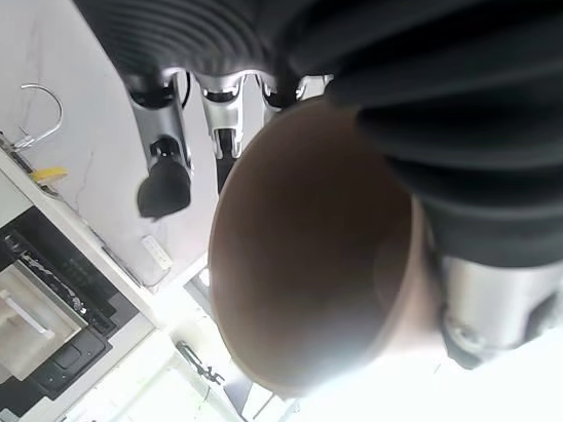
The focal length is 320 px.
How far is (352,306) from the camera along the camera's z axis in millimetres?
138

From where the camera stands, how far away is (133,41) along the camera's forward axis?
0.085 m

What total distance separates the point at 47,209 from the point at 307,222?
54.01 inches

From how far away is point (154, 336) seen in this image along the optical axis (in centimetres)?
132.8

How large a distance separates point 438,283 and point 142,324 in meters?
1.449

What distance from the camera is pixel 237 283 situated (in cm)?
12.2

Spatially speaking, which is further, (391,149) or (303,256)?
(303,256)

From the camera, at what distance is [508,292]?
69mm

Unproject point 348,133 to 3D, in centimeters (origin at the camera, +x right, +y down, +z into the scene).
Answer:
(2.4, -2.7, 11.5)

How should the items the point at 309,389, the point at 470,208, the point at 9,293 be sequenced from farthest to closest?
1. the point at 9,293
2. the point at 309,389
3. the point at 470,208

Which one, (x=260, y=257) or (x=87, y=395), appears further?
(x=87, y=395)

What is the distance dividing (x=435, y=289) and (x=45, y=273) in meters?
1.410

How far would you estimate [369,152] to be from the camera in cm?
12.1

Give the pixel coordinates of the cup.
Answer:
[308, 262]

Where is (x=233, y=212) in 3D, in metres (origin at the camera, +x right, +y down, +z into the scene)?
(-0.019, 0.001, 0.126)

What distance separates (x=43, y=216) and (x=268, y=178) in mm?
1379

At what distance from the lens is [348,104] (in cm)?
7.3

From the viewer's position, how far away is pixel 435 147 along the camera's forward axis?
6.2cm
